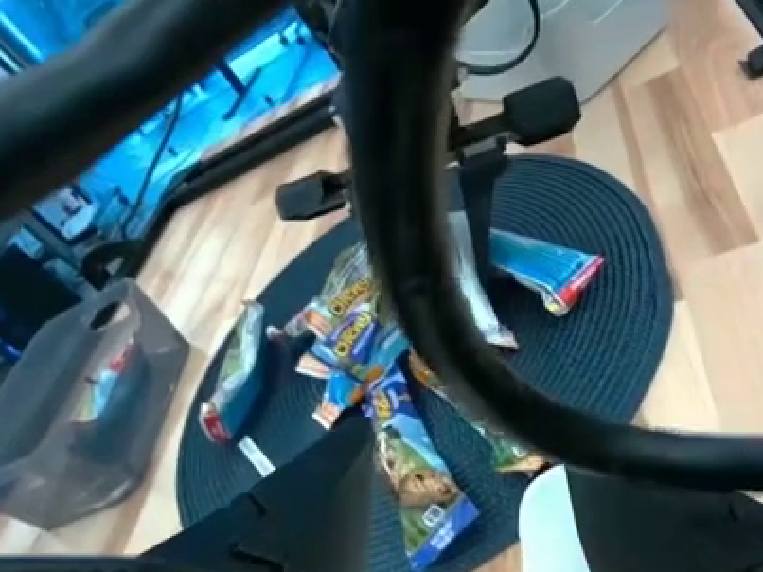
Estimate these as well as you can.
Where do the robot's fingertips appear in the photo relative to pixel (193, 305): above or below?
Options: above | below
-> below
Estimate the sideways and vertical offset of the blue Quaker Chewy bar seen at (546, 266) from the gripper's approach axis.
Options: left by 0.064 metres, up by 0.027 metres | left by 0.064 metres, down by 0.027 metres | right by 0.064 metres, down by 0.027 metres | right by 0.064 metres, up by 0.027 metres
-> right by 0.064 metres, down by 0.027 metres
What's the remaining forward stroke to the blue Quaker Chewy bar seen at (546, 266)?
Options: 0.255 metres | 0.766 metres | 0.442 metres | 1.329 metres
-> 0.255 metres
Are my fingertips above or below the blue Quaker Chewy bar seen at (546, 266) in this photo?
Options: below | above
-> below
